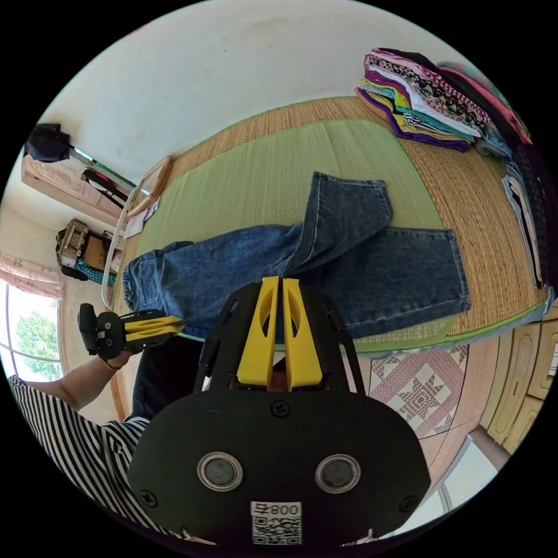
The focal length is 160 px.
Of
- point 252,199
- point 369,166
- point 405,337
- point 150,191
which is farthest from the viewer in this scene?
point 150,191

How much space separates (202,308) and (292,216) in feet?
1.139

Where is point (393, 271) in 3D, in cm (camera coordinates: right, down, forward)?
(23.8, -2.9, 29.2)

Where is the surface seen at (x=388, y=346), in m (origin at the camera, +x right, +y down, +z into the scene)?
(0.216, 0.124, 0.269)

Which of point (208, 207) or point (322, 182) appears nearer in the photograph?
point (322, 182)

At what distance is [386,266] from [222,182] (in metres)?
0.637

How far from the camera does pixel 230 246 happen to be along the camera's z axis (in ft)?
1.302

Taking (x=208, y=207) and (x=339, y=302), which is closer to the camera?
(x=339, y=302)

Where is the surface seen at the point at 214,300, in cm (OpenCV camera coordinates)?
(-17.6, 4.0, 40.3)

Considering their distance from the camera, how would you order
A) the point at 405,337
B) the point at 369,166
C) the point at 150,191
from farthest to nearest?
the point at 150,191 > the point at 369,166 > the point at 405,337

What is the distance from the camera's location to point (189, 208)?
1.943ft

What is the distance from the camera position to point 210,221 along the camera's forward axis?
20.58 inches

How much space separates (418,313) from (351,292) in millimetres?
152

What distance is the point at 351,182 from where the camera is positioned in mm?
354

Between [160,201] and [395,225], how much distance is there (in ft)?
3.681

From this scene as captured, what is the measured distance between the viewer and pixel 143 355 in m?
0.450

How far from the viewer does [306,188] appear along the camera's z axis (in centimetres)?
40.5

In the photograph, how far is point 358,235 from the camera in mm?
322

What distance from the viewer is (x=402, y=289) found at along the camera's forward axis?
0.915ft

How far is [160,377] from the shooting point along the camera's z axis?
0.416m

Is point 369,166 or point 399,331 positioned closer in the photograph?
point 399,331

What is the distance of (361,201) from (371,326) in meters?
0.291

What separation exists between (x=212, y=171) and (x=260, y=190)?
347 mm
